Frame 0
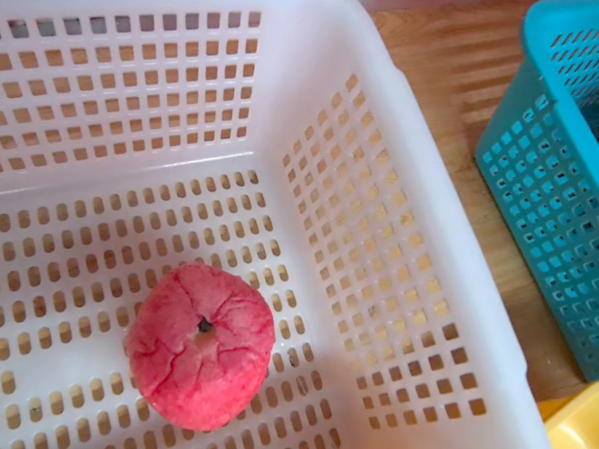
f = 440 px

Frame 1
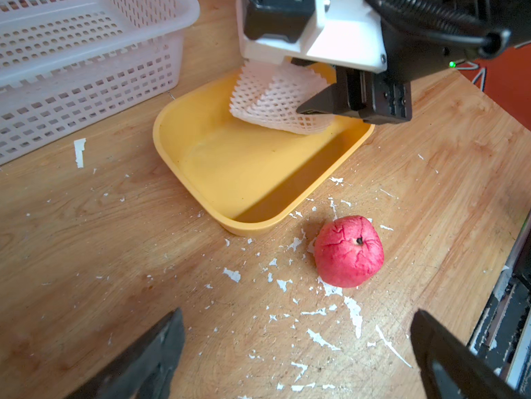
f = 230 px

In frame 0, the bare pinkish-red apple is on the left.
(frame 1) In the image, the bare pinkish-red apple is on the right.
